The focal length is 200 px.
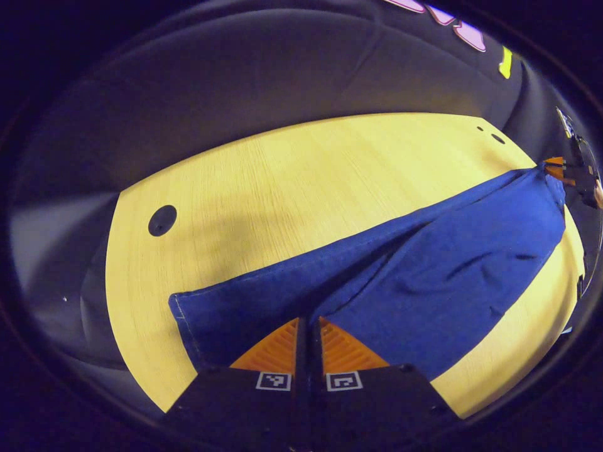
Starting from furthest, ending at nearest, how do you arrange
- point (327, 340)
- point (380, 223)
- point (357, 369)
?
point (380, 223)
point (327, 340)
point (357, 369)

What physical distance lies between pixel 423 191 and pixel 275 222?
0.189 meters

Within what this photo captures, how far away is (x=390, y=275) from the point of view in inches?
6.50

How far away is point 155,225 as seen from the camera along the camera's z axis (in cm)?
22.2

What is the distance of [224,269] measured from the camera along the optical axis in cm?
18.8

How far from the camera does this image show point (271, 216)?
0.705 feet

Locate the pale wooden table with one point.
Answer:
[298,169]

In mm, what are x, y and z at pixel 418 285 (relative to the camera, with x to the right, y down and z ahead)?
(110, 63, 159)

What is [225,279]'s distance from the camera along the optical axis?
0.598ft

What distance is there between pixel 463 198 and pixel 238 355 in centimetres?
33.0

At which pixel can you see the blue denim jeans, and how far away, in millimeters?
(411,270), 166 millimeters

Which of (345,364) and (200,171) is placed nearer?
(345,364)

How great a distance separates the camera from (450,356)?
0.111 meters

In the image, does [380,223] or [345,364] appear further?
[380,223]

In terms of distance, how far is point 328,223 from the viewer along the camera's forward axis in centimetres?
20.5

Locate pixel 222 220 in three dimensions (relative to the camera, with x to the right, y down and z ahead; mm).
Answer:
(-90, -8, 218)

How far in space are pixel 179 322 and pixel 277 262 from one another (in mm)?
131

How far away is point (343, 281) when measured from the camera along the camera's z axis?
16.8cm

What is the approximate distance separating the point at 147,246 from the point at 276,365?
0.779ft
